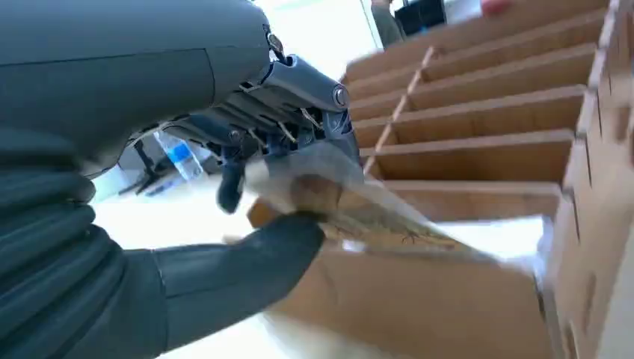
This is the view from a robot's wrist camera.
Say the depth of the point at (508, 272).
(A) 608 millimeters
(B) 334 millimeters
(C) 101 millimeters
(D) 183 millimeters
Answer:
C
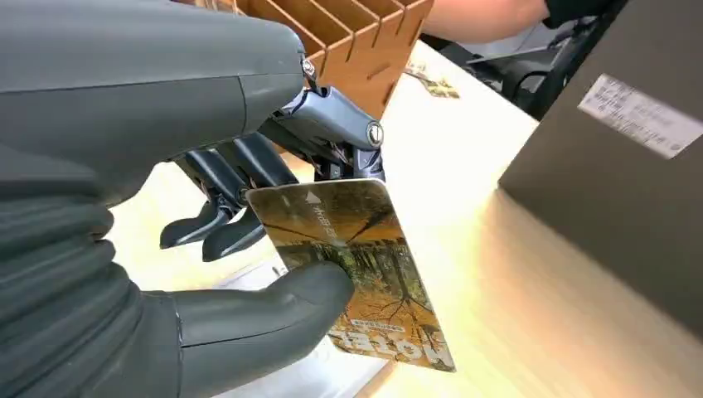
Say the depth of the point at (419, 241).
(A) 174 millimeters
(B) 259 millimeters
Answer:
B
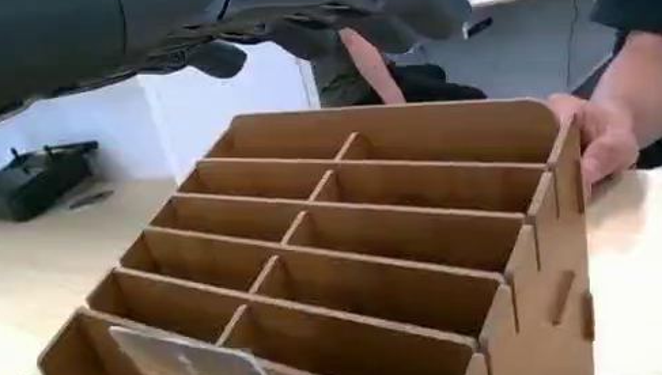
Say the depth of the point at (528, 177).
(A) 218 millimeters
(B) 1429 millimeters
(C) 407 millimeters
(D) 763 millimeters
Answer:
A
